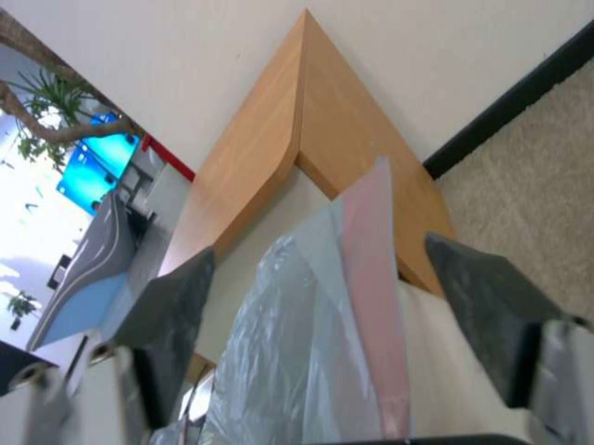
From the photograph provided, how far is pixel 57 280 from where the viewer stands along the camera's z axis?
195.67 inches

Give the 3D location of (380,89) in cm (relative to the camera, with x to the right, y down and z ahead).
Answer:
(17.7, -21.8, 65.3)

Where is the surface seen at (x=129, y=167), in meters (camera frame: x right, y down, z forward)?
(-3.324, -0.841, 5.940)

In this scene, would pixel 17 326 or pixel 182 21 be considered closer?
pixel 182 21

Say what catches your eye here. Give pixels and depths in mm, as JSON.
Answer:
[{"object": "table", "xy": [346, 135], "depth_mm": 420}]

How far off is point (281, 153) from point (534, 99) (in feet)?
2.12

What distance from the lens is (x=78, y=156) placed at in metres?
5.39

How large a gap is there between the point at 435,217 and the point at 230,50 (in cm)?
48.4

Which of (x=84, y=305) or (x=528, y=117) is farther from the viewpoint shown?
(x=84, y=305)

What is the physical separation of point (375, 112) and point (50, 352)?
20.122 ft

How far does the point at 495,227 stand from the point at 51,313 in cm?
587.7

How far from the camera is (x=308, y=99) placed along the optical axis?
1.230 ft

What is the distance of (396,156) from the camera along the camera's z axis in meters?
0.57

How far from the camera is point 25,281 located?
4694 millimetres

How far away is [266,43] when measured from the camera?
60.6cm

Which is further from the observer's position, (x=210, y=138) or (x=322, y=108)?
(x=210, y=138)

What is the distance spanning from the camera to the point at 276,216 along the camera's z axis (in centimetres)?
35.8

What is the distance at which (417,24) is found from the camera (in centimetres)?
58.1
